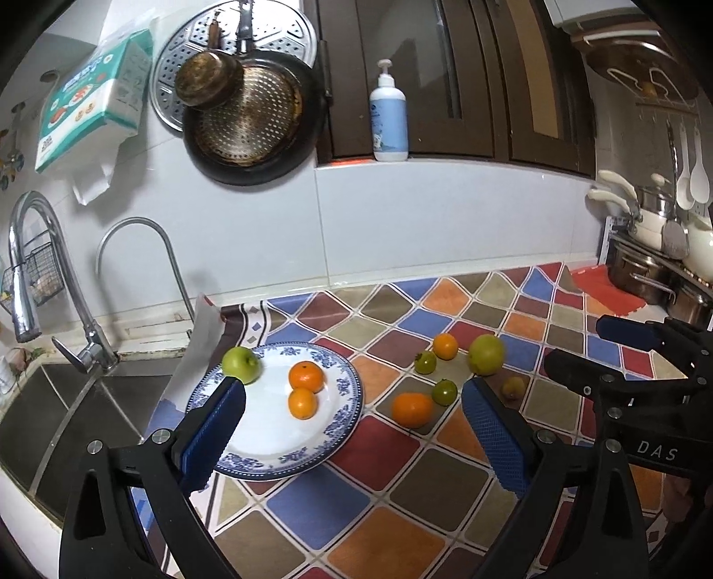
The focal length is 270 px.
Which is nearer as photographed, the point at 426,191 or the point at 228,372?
the point at 228,372

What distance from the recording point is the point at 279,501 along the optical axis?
190 mm

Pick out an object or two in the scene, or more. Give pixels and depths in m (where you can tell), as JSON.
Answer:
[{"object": "white tiled wall", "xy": [400, 230], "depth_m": 0.453}, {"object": "steel sink", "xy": [57, 414]}, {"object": "dark pan", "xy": [253, 130], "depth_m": 0.309}]

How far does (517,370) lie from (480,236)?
0.275 meters

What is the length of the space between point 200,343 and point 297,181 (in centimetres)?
29.1

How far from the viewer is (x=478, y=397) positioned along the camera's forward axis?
91mm

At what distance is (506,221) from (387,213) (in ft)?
0.814

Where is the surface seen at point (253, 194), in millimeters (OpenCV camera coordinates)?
(-159, -173, 393)

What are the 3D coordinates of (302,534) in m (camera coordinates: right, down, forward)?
(-0.042, 0.190, 0.162)

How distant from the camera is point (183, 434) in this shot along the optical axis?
0.215 feet

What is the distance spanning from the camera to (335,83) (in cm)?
37.5

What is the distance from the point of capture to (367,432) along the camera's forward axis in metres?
0.258

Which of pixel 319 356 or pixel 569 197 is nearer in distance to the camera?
pixel 319 356

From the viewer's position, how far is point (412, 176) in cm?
41.0

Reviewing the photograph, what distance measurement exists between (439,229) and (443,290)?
10.8cm

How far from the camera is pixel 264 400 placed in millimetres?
305

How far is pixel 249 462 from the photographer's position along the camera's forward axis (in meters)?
0.220

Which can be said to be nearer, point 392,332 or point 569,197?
point 392,332
